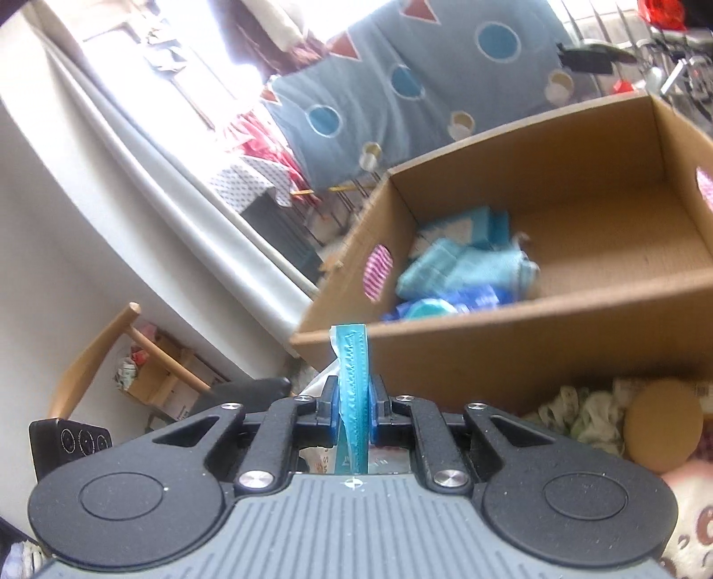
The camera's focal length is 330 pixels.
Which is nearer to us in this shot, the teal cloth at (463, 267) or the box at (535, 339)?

box

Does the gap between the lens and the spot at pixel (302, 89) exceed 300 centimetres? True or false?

false

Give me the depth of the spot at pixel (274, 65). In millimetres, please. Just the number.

1067

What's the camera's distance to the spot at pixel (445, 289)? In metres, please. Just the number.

0.328

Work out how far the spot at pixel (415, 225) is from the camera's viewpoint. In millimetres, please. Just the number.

439

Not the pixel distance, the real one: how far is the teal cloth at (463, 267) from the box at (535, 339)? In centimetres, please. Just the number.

19.4

